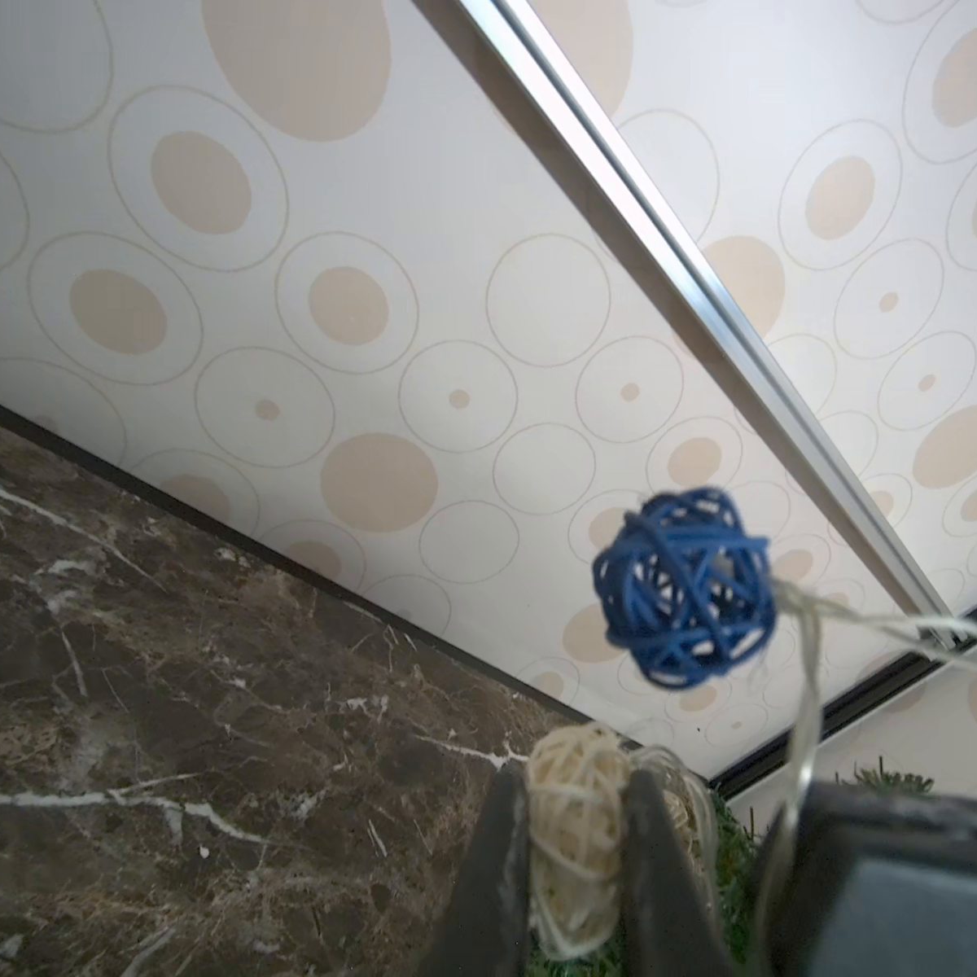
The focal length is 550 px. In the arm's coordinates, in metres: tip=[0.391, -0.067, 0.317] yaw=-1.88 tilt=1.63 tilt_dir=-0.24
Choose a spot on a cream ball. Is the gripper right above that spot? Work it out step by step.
Cream ball: at (568, 853)
Going straight down, the gripper lands at: (570, 797)
Offset right in the image ~ -0.003 m
Offset up in the image ~ -0.011 m
Image right, in the arm's axes = (cos(yaw), sin(yaw)) = (cos(-1.88), sin(-1.88)) = (-0.304, -0.953)
Image up, in the arm's axes = (-sin(yaw), cos(yaw)) = (0.953, -0.304)
Move = offset right * image right + offset up * image up = -0.003 * (-0.304, -0.953) + (-0.011) * (0.953, -0.304) = (-0.010, 0.006) m
Goal = tip + move = (0.391, -0.067) + (-0.010, 0.006) = (0.381, -0.061) m
Length of the move = sqrt((-0.010)**2 + 0.006**2) = 0.012 m
Lined up (within 0.02 m)? 0.012 < 0.02, so yes
